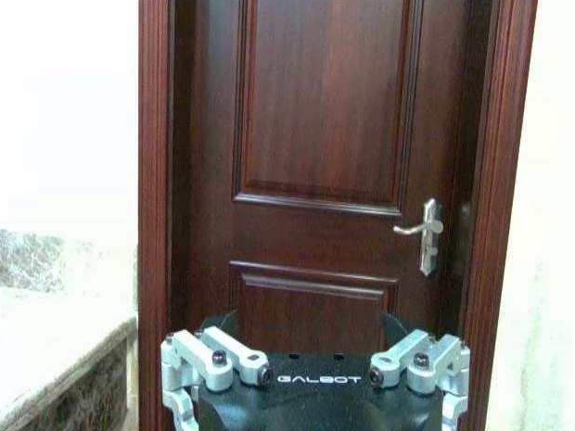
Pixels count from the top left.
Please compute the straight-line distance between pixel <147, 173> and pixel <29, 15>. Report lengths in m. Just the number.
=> 0.366
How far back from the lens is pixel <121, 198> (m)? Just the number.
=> 0.684
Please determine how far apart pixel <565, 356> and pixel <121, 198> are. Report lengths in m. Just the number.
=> 0.984
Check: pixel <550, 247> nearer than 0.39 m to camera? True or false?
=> False.
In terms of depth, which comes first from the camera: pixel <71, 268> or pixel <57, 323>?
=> pixel <57, 323>
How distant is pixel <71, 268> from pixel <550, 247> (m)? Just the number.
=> 1.029
